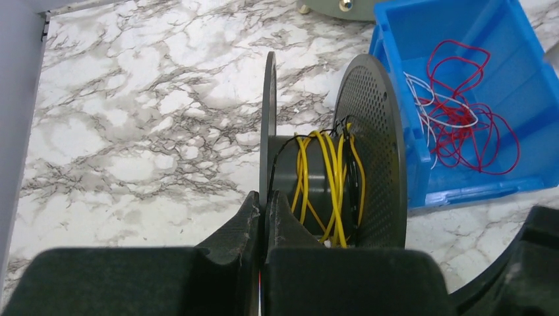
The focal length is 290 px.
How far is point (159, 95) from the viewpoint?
1.564 feet

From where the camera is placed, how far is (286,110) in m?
0.437

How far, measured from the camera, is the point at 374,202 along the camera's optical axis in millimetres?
159

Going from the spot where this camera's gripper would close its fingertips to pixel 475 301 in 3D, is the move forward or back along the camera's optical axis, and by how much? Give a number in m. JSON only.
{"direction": "back", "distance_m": 0.065}

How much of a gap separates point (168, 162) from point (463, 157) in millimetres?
420

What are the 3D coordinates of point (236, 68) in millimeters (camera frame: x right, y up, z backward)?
(-76, 153, -472)

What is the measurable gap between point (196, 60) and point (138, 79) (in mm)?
107

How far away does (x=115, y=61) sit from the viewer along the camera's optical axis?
0.512 meters

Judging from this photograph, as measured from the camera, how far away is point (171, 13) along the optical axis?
1.740 ft

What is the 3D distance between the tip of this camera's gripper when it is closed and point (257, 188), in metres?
0.260

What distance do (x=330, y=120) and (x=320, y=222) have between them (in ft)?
0.859

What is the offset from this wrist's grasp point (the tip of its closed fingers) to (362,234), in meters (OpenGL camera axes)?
(0.056, -0.025, -0.022)

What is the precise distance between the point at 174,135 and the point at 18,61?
376 millimetres

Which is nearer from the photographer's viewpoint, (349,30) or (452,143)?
(452,143)

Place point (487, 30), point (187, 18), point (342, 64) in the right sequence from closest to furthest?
point (487, 30)
point (342, 64)
point (187, 18)

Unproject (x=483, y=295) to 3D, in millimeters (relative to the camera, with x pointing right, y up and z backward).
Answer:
(58, -39, -82)

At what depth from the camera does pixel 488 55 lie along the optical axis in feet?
1.154

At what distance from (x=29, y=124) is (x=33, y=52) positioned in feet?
0.548

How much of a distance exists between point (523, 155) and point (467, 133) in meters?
0.069

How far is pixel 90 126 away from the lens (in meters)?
0.477

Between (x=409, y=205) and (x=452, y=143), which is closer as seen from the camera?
(x=409, y=205)

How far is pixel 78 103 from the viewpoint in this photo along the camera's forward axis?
495 millimetres

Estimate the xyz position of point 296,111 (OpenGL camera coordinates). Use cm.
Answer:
(2.3, 7.6, -43.4)

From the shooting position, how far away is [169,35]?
1.686 ft

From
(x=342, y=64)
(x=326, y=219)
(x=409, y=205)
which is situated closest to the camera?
(x=326, y=219)

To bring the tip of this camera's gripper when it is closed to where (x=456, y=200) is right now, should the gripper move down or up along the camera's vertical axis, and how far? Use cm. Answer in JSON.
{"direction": "down", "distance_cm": 2.6}

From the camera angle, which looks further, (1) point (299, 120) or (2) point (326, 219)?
(1) point (299, 120)
